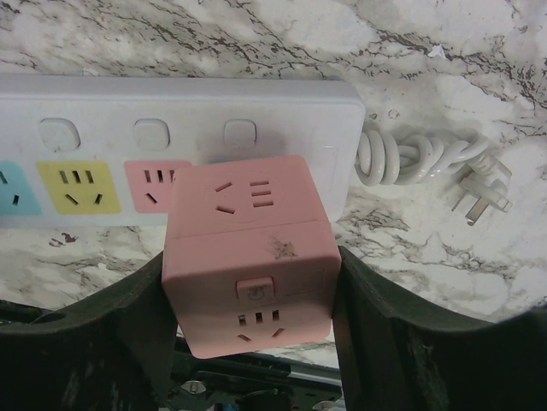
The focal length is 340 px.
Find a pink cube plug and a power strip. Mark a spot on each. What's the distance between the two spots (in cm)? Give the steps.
Pink cube plug: at (252, 258), depth ≈ 10.7 cm
Power strip: at (197, 106), depth ≈ 15.3 cm
Offset across the image ≈ 6.8 cm
Depth offset = 15.3 − 10.7 = 4.6 cm
Straight-line distance = √(offset across the image² + depth offset²) = √(6.8² + 4.6²) = 8.2 cm
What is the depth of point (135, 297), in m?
0.088
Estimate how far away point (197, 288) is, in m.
0.108
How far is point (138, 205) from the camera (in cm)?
18.4
